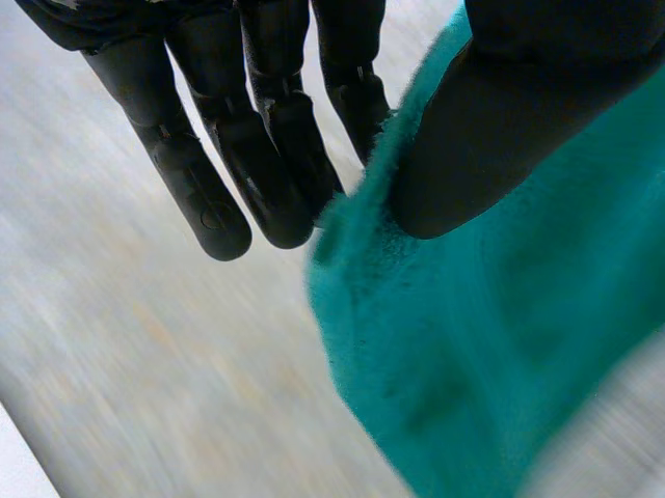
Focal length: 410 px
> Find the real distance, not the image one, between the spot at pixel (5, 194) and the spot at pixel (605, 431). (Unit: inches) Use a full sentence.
The distance separating the spot at pixel (5, 194) and the spot at pixel (605, 431) is roughly 37.8 inches.
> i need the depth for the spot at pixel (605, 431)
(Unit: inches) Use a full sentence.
In this image, the depth of the spot at pixel (605, 431) is roughly 19.8 inches.
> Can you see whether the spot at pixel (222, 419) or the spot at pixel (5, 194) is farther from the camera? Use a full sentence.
Of the spot at pixel (222, 419) and the spot at pixel (5, 194), the more distant from the viewpoint is the spot at pixel (5, 194).
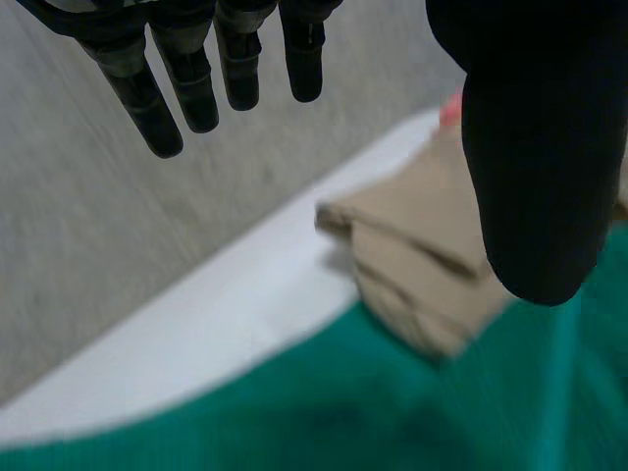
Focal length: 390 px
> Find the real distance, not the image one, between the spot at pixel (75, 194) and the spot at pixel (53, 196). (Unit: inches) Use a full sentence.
The distance separating the spot at pixel (75, 194) and the spot at pixel (53, 196) is roughly 1.1 inches.
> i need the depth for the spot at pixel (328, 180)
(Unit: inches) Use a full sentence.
In this image, the depth of the spot at pixel (328, 180) is roughly 31.3 inches.
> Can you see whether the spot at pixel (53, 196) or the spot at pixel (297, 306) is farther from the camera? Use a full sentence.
Of the spot at pixel (53, 196) and the spot at pixel (297, 306), the more distant from the viewpoint is the spot at pixel (53, 196).
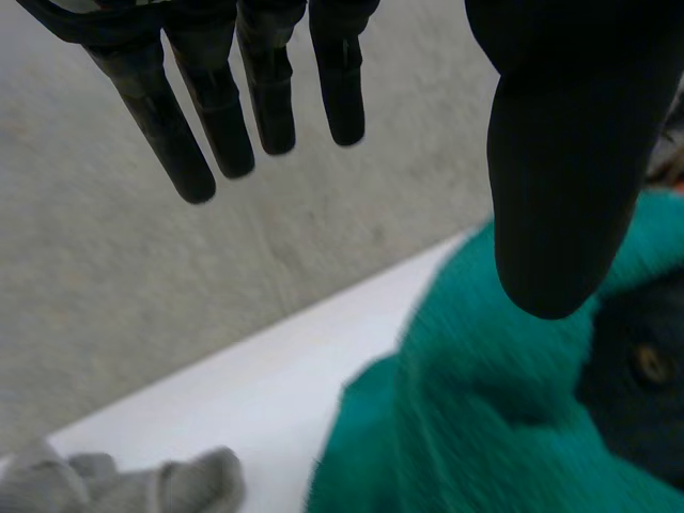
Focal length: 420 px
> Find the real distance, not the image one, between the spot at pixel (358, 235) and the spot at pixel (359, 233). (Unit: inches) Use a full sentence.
The distance separating the spot at pixel (358, 235) and the spot at pixel (359, 233) is roughly 0.2 inches.
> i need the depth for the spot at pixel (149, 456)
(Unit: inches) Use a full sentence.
In this image, the depth of the spot at pixel (149, 456) is roughly 17.3 inches.
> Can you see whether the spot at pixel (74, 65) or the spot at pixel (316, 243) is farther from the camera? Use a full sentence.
Of the spot at pixel (74, 65) and the spot at pixel (316, 243), the more distant from the viewpoint is the spot at pixel (316, 243).
